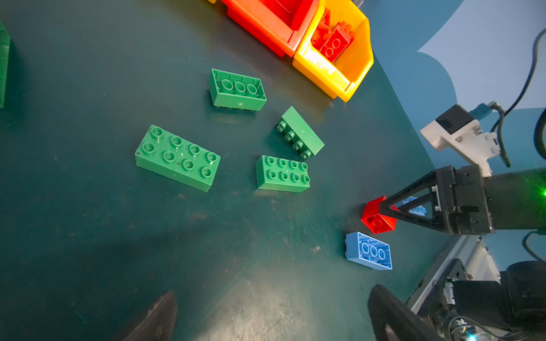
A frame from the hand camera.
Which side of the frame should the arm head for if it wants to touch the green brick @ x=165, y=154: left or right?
left
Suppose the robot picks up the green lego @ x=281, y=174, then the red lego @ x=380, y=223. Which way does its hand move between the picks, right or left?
right
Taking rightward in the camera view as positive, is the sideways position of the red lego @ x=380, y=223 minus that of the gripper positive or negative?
positive
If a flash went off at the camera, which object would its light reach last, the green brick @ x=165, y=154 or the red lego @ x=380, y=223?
the red lego
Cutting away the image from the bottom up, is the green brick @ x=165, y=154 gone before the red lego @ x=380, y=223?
no
